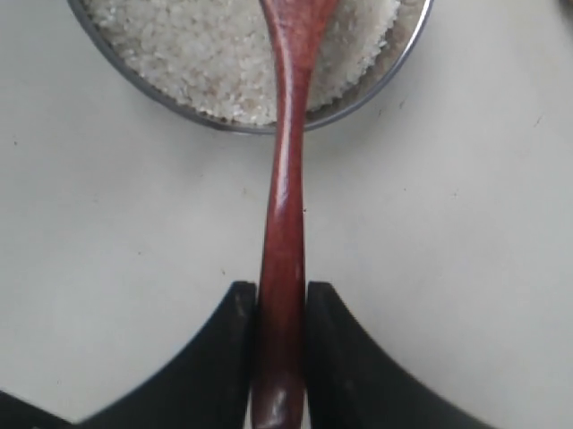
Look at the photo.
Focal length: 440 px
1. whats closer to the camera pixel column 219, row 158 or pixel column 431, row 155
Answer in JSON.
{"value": "pixel column 219, row 158"}
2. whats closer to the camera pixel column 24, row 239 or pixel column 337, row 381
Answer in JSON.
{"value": "pixel column 337, row 381"}
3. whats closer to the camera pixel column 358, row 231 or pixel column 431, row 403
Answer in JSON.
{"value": "pixel column 431, row 403"}
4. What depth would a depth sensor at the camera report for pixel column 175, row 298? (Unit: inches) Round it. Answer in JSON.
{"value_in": 9}
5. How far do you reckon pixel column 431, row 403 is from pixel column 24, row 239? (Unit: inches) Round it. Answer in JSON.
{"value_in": 8}
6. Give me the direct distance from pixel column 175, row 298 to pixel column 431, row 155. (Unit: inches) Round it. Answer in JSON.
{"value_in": 7}
